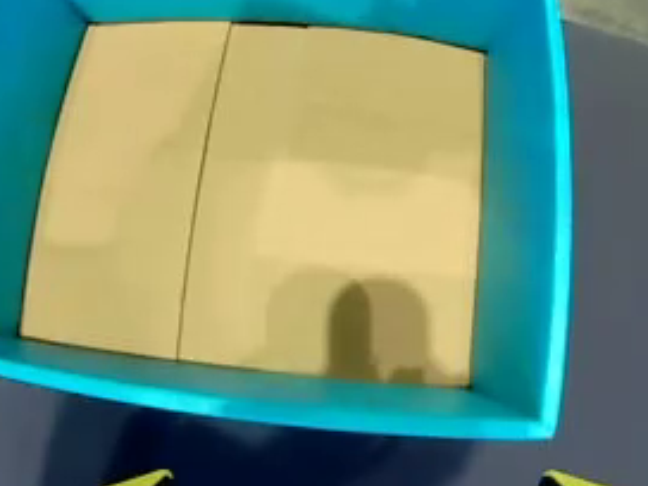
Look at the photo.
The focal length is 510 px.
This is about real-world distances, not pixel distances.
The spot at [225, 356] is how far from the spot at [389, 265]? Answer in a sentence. The segment joining the spot at [389, 265] and the spot at [225, 356] has a length of 13.3 cm.
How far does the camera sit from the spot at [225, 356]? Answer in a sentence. From the viewpoint of this photo, the spot at [225, 356] is 34.5 cm away.
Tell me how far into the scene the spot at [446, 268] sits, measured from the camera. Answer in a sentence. In camera coordinates, the spot at [446, 268] has a depth of 35.2 cm.
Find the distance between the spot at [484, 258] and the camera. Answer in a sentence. The distance between the lens and the spot at [484, 258] is 33.3 cm.
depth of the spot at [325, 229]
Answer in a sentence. The spot at [325, 229] appears at a camera distance of 36.0 cm.
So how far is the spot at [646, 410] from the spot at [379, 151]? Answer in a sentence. The estimated distance from the spot at [379, 151] to the spot at [646, 410] is 29.9 cm.
